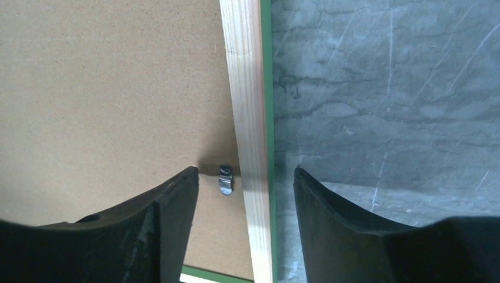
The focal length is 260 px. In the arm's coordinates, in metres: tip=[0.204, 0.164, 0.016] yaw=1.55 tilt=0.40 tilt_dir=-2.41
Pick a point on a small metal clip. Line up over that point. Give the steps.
Small metal clip: at (226, 170)
Where the gripper would land: (244, 172)
Gap right in the picture ~ -0.011 m
Gap up in the picture ~ 0.000 m
Picture right, in the arm's axes = (cos(yaw), sin(yaw)) = (cos(1.55), sin(1.55)) = (0.021, 1.000)
Picture up, in the arm's axes = (-sin(yaw), cos(yaw)) = (-1.000, 0.021)
Move = gap right * picture right + gap up * picture up = -0.011 * (0.021, 1.000) + 0.000 * (-1.000, 0.021) = (0.000, -0.011) m
New position = tip + move = (0.204, 0.164) + (0.000, -0.011) = (0.204, 0.153) m
Length of the move = sqrt(0.000**2 + (-0.011)**2) = 0.011 m
Lined up to begin with (within 0.02 m)? 0.011 < 0.02, so yes
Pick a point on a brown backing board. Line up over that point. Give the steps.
Brown backing board: at (117, 114)
Where the gripper would land: (244, 172)
Gap right in the picture ~ -0.080 m
Gap up in the picture ~ 0.027 m
Picture right, in the arm's axes = (cos(yaw), sin(yaw)) = (cos(1.55), sin(1.55)) = (0.021, 1.000)
Picture up, in the arm's axes = (-sin(yaw), cos(yaw)) = (-1.000, 0.021)
Move = gap right * picture right + gap up * picture up = -0.080 * (0.021, 1.000) + 0.027 * (-1.000, 0.021) = (-0.029, -0.079) m
New position = tip + move = (0.204, 0.164) + (-0.029, -0.079) = (0.175, 0.085) m
Length of the move = sqrt((-0.029)**2 + (-0.079)**2) = 0.084 m
Lined up to begin with (within 0.02 m)? 0.084 >= 0.02, so no
